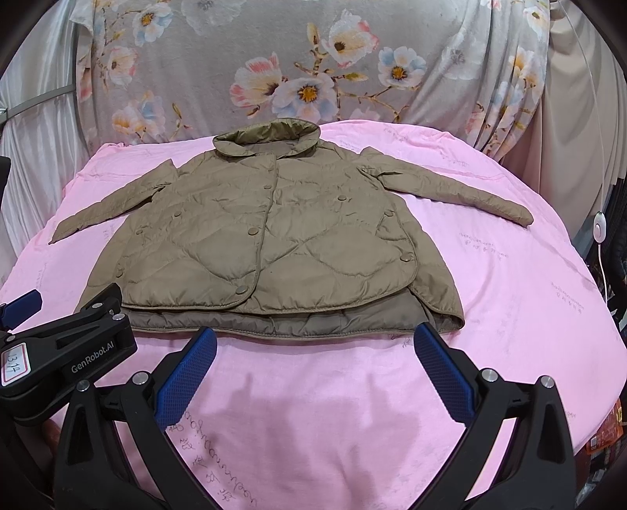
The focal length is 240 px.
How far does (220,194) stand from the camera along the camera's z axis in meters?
0.392

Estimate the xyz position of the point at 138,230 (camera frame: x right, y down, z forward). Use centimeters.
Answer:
(-30.0, -4.1, 33.4)

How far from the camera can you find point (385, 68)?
0.568 m

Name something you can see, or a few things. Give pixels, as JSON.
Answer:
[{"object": "switch", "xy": [600, 232]}]

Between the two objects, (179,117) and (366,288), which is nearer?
(366,288)

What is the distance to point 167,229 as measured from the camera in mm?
320

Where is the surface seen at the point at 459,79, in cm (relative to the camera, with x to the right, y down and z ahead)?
(48.5, -57.8, 52.7)

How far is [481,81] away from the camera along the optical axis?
1.646 feet

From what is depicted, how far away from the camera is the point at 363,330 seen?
0.709 feet

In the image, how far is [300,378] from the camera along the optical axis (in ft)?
0.647

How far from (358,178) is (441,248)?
0.696 feet

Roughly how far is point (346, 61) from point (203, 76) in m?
0.456

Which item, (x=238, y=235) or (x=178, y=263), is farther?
(x=238, y=235)

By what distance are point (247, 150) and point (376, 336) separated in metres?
0.523

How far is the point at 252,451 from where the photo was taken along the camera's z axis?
0.473 feet

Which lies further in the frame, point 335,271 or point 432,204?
point 432,204

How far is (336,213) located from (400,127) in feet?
1.943

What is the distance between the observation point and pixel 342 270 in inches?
10.02
